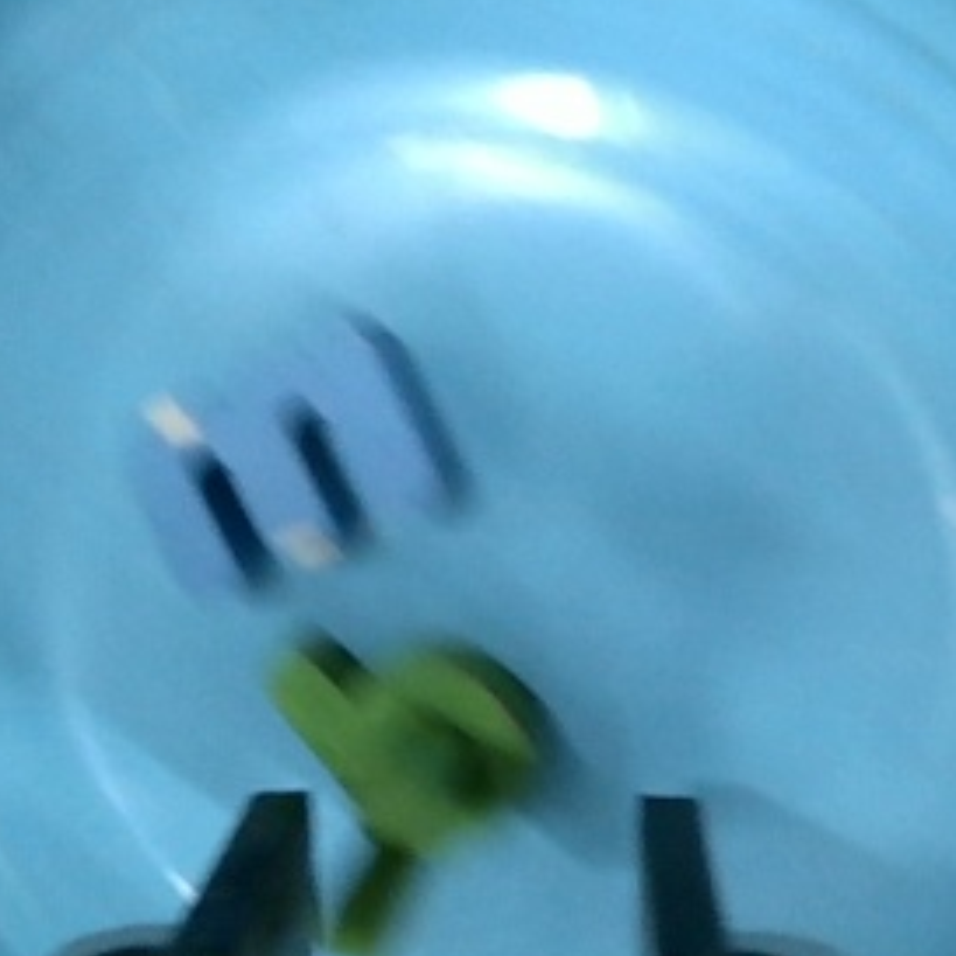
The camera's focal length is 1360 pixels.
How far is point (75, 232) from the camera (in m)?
0.161
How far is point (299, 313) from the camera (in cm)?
16.1
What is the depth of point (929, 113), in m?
0.138
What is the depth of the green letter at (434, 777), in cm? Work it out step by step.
Physical size ~ 2.5 cm
Edge pixels: (346, 798), (547, 752)
Size in the image = sqrt((547 - 346)**2 + (798 - 752)**2) = 206 px
Depth = focal length * physical size / size in the image = 1360 * 2.5 / 206 = 16.5 cm
